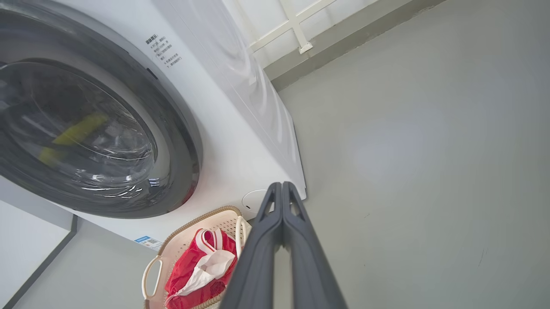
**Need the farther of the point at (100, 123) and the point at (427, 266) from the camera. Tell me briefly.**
That's the point at (100, 123).

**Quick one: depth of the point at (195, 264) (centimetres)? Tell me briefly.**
46.0 cm or so.

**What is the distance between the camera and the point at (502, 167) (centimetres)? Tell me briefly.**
It's roughly 36.6 cm from the lens.

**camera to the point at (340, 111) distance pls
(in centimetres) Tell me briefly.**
It's 73.1 cm away.

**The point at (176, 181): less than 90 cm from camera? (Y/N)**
Y

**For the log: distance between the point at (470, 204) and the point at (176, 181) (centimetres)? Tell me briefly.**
Roughly 54.9 cm.

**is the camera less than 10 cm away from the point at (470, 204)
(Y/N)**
N

